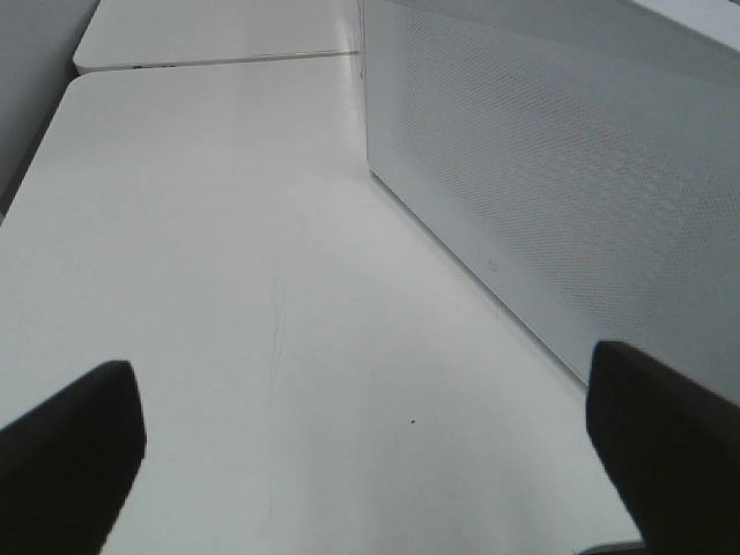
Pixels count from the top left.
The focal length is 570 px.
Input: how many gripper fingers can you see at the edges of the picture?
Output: there are two gripper fingers.
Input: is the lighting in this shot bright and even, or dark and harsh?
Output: bright and fairly even
Input: Find the depth of the white perforated panel at column 555, row 186. Give it in inches. Roughly is fine.
Output: approximately 13 in
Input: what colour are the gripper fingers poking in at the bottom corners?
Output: black
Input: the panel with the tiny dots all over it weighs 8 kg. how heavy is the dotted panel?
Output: 8 kg
